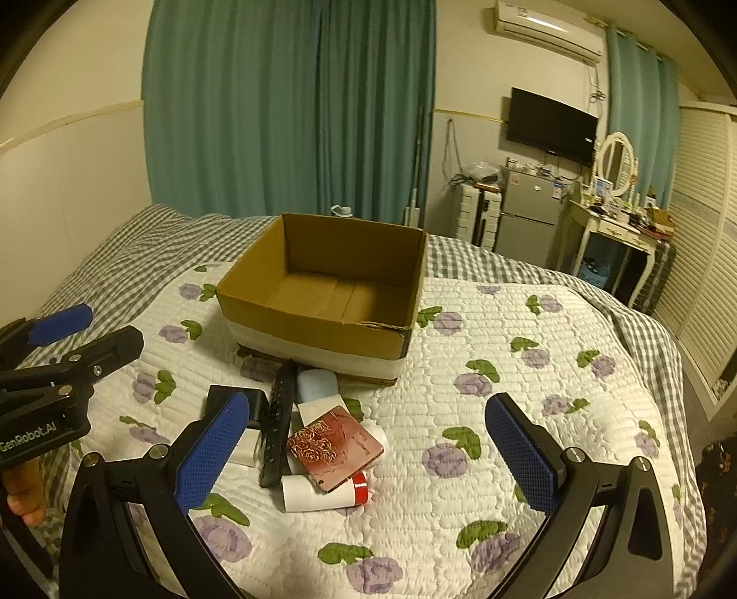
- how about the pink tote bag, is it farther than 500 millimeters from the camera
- I don't see a pink tote bag.
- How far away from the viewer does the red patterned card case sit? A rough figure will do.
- Estimated at 228 millimeters.
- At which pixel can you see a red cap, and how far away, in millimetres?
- [361, 488], 215 millimeters
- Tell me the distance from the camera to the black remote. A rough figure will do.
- That's 252 millimeters.
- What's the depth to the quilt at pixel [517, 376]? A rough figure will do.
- It's about 331 millimeters away.
